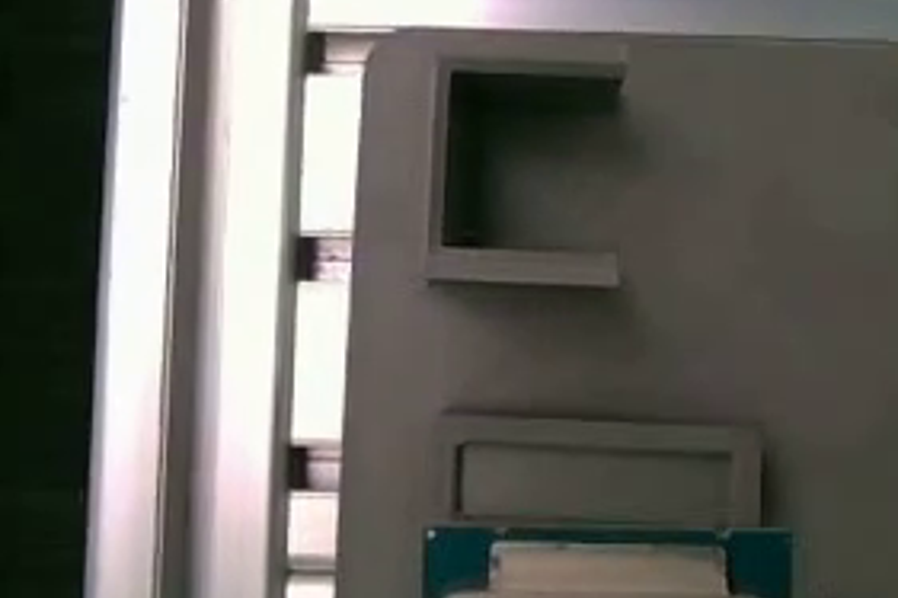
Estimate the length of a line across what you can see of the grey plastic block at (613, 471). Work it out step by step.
Actual span ~ 5.6 cm
Opposite edges: (440, 468), (759, 475)
Span in the image = sqrt((759 - 440)**2 + (475 - 468)**2) = 319 px
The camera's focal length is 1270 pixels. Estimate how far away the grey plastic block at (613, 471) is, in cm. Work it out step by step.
Distance from the camera = focal length * actual span / span in the image = 1270 * 5.6 / 319 = 22.3 cm
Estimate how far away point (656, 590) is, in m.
0.155
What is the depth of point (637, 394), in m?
0.235
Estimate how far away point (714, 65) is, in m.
0.241
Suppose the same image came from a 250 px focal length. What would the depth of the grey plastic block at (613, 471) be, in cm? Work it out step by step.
Distance from the camera = focal length * actual span / span in the image = 250 * 5.6 / 319 = 4.4 cm
